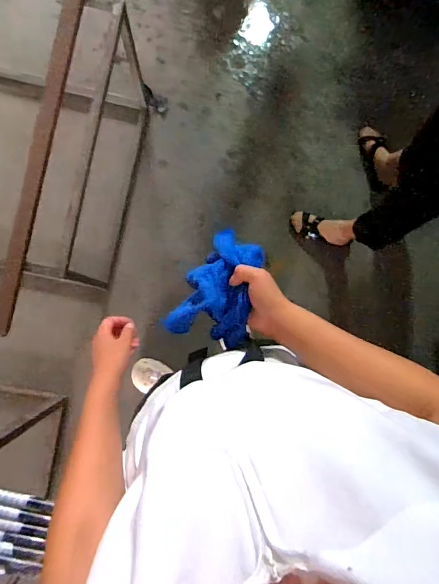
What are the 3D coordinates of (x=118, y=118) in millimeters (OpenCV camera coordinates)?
(-334, -573, 1304)

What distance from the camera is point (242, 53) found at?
4.733ft

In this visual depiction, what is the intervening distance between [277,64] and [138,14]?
0.513m

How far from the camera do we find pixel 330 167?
1.369m

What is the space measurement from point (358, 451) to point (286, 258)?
50.07 inches

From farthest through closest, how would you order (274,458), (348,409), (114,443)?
(114,443)
(348,409)
(274,458)

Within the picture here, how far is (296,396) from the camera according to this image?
37.5cm

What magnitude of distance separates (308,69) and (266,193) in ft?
1.476

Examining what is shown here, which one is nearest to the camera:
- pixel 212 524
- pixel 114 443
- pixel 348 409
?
pixel 212 524

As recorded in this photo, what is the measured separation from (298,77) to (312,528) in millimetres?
1507

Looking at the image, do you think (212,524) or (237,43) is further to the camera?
(237,43)

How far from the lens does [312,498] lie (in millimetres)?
247

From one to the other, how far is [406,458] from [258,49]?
1.523m

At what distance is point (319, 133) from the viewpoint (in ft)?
4.535

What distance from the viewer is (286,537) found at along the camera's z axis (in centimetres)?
22.4

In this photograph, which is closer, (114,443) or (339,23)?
(114,443)

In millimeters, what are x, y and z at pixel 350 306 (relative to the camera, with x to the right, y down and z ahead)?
(442, 48, 1335)

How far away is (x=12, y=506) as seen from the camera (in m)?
0.780

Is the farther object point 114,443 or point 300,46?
point 300,46

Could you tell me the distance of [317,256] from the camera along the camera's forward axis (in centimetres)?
135.7

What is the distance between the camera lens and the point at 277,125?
1.483 meters

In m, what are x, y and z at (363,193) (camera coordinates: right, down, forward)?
(0.493, -0.338, 1.357)

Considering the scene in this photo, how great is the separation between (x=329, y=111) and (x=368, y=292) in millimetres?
649
